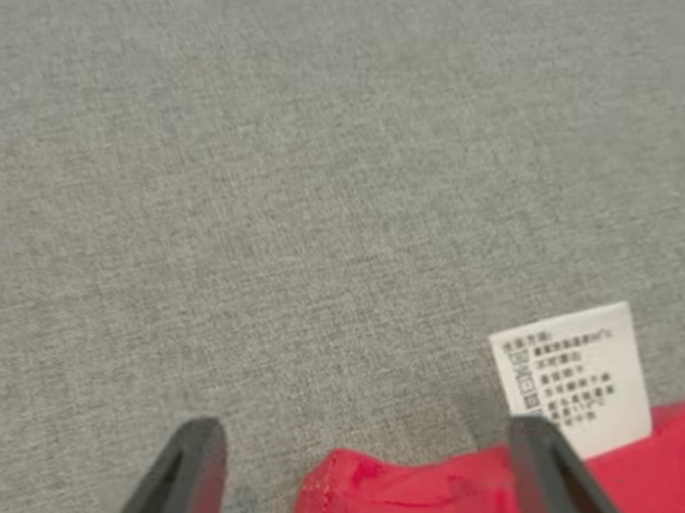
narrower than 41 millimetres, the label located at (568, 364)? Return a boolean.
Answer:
true
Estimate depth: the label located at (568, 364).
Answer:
Estimated at 13.5 centimetres.
